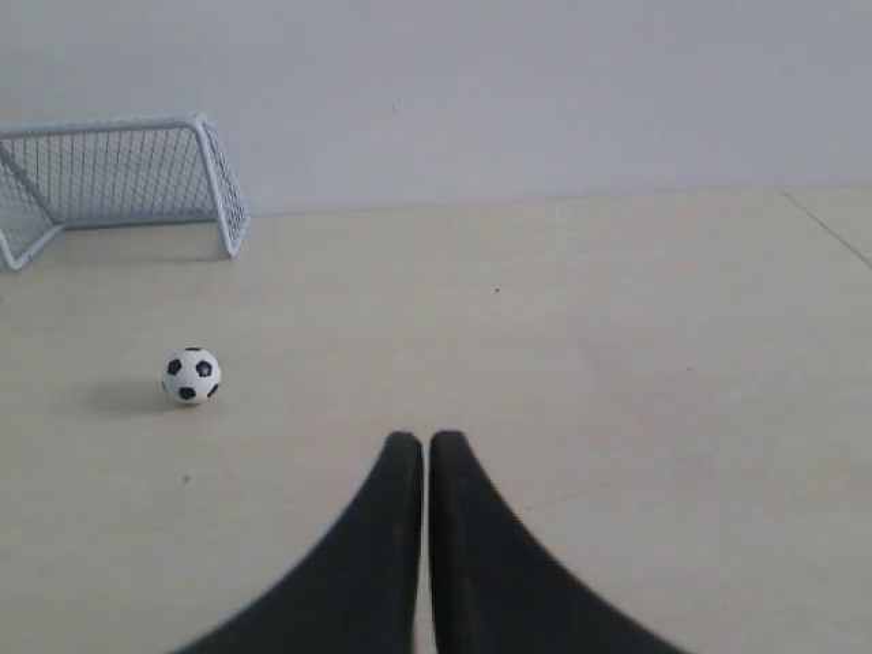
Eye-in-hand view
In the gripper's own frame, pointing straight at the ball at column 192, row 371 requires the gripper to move down.
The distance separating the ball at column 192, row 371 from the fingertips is 33.7 centimetres.
